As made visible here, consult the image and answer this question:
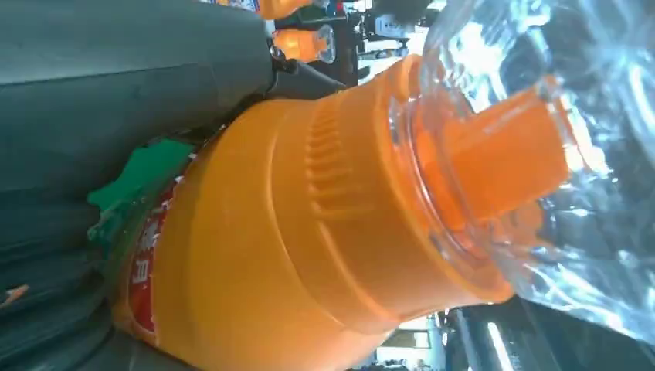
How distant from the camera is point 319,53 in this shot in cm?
62.4
